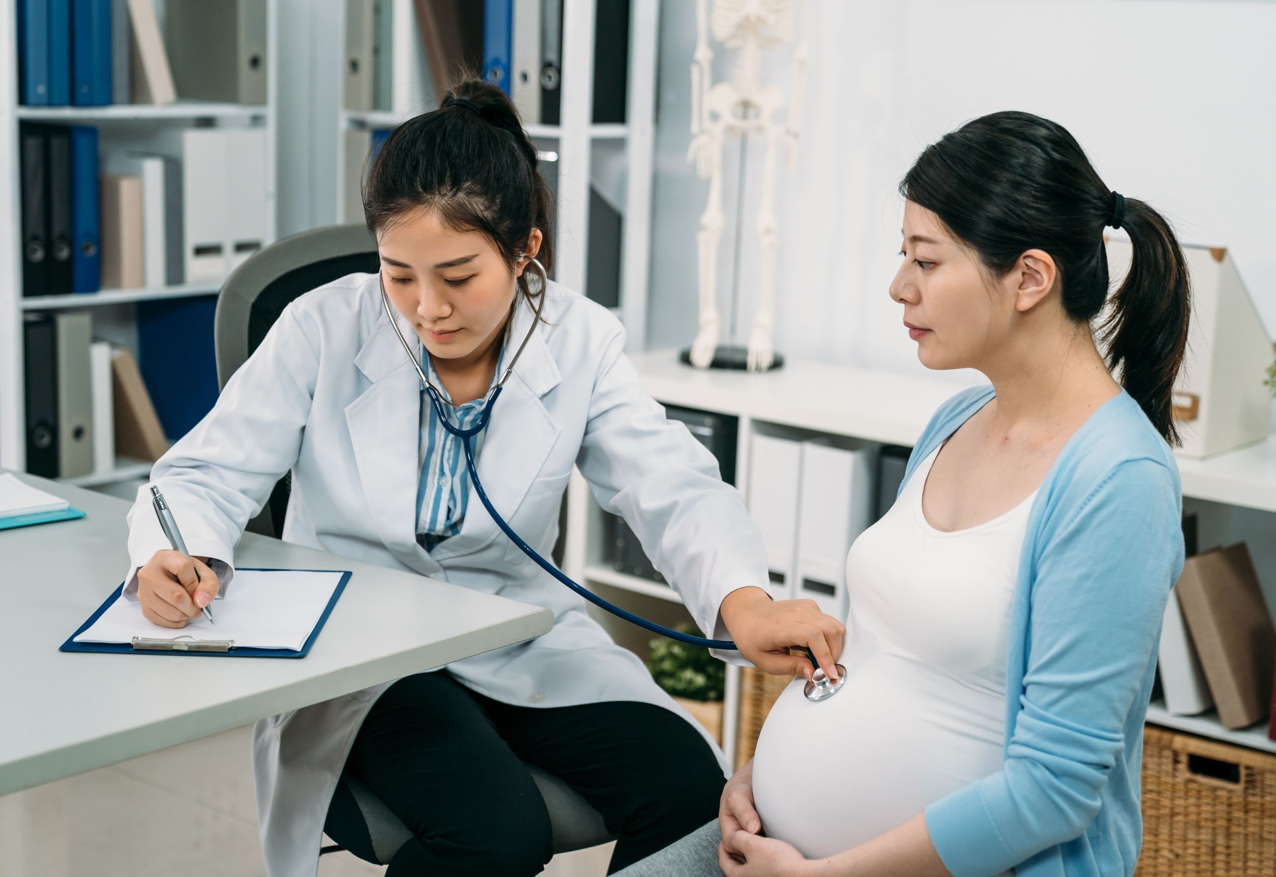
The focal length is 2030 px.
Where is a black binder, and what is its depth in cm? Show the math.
Location: (59, 212)
Edges: (59, 126), (59, 295)
Apparent size = 295 − 126 = 169 px
Actual size ≈ 28.8 cm
Depth = focal length × actual size ÷ apparent size = 2030 × 28.8 ÷ 169 = 345.9 cm
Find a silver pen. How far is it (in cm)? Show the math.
Location: (172, 533)
Edges: (151, 486), (212, 622)
Apparent size = √((212 − 151)² + (622 − 486)²) = 149 px
Actual size ≈ 14.9 cm
Depth = focal length × actual size ÷ apparent size = 2030 × 14.9 ÷ 149 = 203.0 cm
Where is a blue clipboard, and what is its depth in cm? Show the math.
Location: (229, 653)
Edges: (60, 648), (331, 612)
Apparent size = √((331 − 60)² + (648 − 612)²) = 273 px
Actual size ≈ 25.1 cm
Depth = focal length × actual size ÷ apparent size = 2030 × 25.1 ÷ 273 = 186.6 cm
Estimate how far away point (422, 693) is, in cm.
221.5
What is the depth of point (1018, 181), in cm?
180.9
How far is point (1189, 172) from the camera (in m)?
3.096
